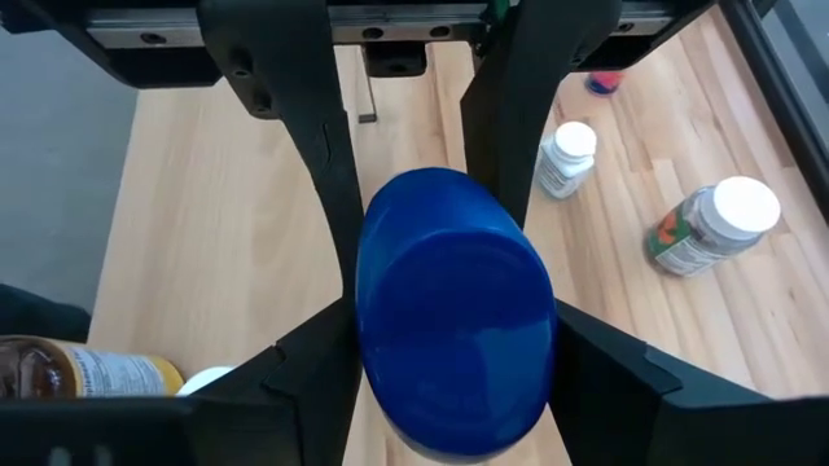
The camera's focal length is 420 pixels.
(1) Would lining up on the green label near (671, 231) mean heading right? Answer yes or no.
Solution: yes
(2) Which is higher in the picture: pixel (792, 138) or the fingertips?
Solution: pixel (792, 138)
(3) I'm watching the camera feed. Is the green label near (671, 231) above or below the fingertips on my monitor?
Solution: above
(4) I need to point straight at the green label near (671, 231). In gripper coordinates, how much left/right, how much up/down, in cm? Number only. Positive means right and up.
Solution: [23.1, -7.7]
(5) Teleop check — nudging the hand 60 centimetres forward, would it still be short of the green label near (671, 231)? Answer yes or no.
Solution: no
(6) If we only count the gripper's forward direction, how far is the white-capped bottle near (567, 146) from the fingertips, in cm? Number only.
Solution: 31.0
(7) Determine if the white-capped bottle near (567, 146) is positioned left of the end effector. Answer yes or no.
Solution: no
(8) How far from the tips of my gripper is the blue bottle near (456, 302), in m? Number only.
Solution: 0.031
